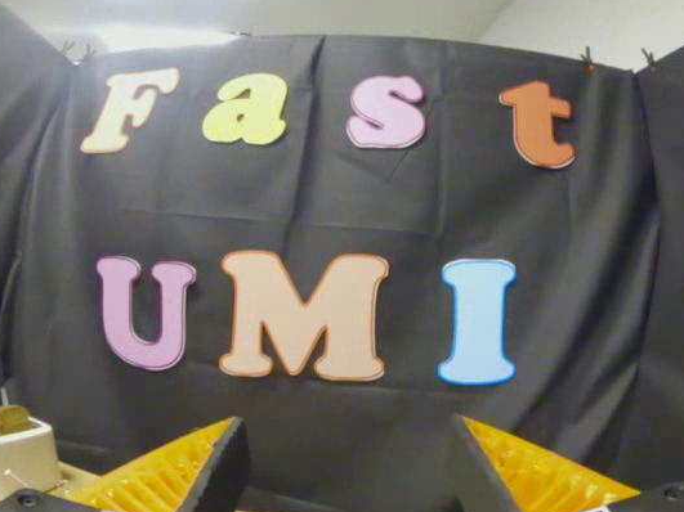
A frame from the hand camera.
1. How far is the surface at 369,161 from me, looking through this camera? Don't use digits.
ninety-seven centimetres
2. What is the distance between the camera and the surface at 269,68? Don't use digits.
one hundred ten centimetres
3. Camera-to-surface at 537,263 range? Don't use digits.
eighty-seven centimetres
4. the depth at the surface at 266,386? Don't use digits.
eighty-nine centimetres
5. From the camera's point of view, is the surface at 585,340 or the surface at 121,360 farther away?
the surface at 121,360
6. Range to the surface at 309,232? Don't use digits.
ninety-five centimetres
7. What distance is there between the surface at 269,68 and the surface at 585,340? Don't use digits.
one hundred sixteen centimetres
